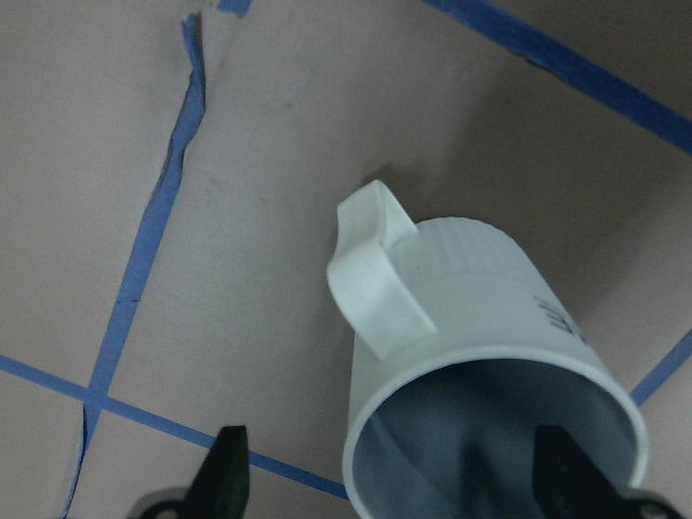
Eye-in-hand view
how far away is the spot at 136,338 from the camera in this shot Its depth is about 23.5 cm.
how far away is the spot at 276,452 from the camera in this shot Its depth is about 26.7 cm.
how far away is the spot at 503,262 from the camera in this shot Its depth is about 16.9 cm.
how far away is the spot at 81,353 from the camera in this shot Its depth is about 24.1 cm.
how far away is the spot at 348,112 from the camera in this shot Its depth is about 18.5 cm.
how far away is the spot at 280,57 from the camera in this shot Its depth is about 17.7 cm.
